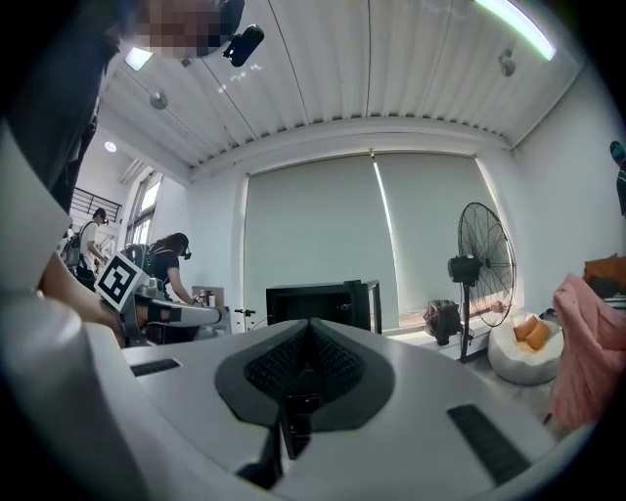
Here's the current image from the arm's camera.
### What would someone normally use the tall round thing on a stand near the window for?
It's a fan, normally used to move air and keep people cool.

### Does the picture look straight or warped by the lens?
Warped, with a strong fisheye effect and dark corners.

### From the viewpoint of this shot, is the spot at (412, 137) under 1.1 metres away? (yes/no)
No.

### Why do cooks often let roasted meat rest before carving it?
Resting helps the meat hold on to its juices when it is cut.

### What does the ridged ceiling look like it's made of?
It looks like corrugated metal sheeting painted white.

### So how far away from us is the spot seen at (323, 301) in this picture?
About 0.68 metres.

